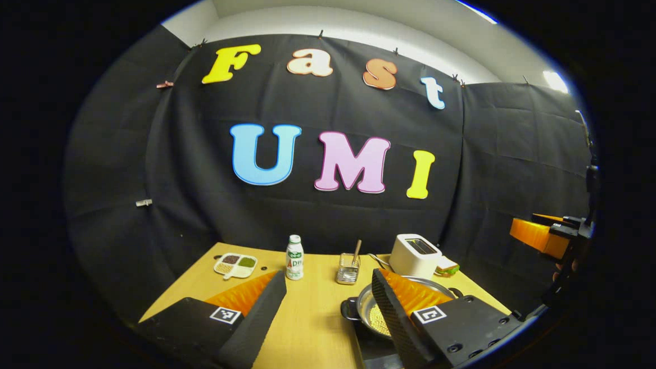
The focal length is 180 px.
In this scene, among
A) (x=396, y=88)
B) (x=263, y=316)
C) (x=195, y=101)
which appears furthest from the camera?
(x=396, y=88)

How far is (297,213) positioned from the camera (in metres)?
0.86

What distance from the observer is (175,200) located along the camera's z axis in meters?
0.69

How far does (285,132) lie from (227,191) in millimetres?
423

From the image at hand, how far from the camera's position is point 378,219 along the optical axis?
0.91 metres

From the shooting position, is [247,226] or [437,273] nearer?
[437,273]

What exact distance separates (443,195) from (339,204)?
26.68 inches

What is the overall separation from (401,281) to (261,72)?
1.05m

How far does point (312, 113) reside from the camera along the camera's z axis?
0.80 m

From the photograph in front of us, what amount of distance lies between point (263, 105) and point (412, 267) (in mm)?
1002

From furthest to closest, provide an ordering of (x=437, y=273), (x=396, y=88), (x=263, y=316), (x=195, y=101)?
1. (x=396, y=88)
2. (x=195, y=101)
3. (x=437, y=273)
4. (x=263, y=316)

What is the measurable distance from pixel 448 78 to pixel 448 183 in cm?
91.1

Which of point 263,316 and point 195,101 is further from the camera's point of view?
point 195,101

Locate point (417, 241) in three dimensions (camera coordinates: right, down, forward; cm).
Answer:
(36.1, 25.4, 62.3)

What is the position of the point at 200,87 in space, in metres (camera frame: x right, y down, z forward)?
(-0.690, -0.612, 0.655)

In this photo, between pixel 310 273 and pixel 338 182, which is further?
pixel 338 182

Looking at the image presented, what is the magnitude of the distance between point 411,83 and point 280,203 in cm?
110.6

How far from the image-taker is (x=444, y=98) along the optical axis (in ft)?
2.92

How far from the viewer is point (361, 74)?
0.82 metres

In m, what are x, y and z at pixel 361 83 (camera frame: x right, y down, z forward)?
(0.183, -0.623, 0.826)

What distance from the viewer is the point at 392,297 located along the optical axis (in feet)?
0.29

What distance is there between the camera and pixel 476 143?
0.86m

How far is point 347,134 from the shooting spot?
0.85 m
